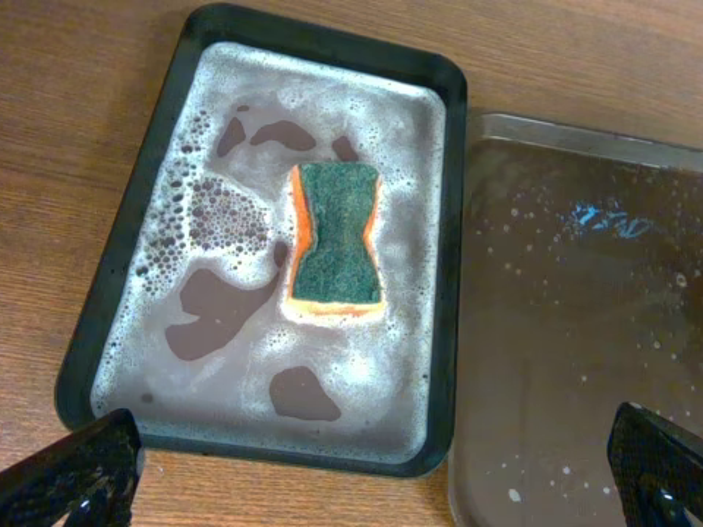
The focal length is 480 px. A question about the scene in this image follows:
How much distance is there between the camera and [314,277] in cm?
26.5

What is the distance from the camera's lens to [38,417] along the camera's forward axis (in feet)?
0.816

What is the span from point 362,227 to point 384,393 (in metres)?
0.096

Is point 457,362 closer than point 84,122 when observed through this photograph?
Yes

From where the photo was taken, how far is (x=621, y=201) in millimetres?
354

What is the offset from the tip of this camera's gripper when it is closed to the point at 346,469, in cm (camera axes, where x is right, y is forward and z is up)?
(-0.7, 14.7, -7.1)

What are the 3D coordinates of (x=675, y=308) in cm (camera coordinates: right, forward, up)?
(23.4, 32.6, -3.2)

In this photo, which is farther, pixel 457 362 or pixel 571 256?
pixel 571 256

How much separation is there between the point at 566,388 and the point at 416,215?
0.477 feet

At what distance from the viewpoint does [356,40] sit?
329mm

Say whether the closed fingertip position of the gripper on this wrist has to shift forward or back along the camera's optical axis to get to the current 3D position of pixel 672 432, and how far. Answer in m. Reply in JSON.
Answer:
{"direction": "back", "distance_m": 0.019}

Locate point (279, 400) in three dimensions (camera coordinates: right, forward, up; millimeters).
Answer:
(-39, 258, -74)

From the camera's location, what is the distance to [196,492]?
245mm

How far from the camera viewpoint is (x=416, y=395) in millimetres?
268

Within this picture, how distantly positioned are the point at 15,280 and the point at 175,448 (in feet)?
0.435

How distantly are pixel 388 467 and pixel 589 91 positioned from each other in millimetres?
350

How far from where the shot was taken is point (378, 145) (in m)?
0.325

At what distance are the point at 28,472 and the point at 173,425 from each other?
0.617ft

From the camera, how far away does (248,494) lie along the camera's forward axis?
0.249m

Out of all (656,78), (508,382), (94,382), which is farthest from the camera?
(656,78)

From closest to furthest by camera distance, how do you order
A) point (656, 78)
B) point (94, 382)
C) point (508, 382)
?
1. point (94, 382)
2. point (508, 382)
3. point (656, 78)

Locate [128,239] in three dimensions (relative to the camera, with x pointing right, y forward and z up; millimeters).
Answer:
(-121, 266, 13)

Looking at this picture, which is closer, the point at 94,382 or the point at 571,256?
the point at 94,382

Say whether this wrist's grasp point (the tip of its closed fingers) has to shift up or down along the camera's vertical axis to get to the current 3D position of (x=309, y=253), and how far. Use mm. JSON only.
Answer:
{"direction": "up", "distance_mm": 39}

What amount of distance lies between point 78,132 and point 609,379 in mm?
377

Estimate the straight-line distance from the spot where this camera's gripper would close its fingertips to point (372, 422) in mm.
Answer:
174

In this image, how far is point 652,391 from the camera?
300mm
